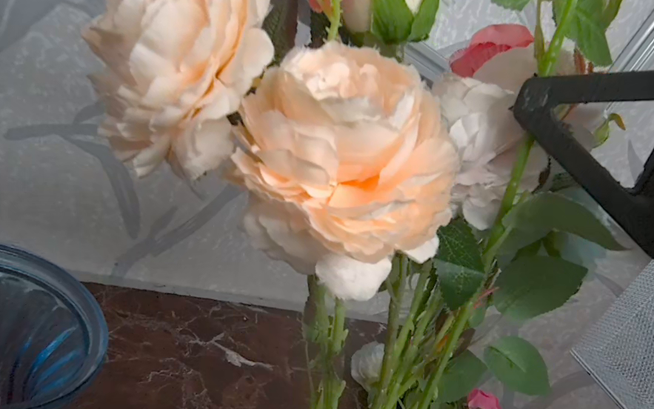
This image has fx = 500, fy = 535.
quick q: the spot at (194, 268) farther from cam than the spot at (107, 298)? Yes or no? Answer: Yes
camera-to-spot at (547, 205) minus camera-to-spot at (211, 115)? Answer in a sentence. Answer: The distance from the camera to the spot at (547, 205) exceeds that to the spot at (211, 115) by 3.1 inches.
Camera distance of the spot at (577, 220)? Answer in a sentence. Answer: Measured from the camera, the spot at (577, 220) is 8.8 inches away.
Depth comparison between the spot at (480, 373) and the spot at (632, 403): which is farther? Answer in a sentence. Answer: From the camera's viewpoint, the farther of the spot at (480, 373) and the spot at (632, 403) is the spot at (632, 403).
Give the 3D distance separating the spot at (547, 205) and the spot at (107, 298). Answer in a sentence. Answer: From the spot at (547, 205) to the spot at (107, 298) it is 20.0 inches.
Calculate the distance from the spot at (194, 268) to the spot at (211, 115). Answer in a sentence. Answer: Going straight from the spot at (194, 268) to the spot at (211, 115) covers 22.6 inches.
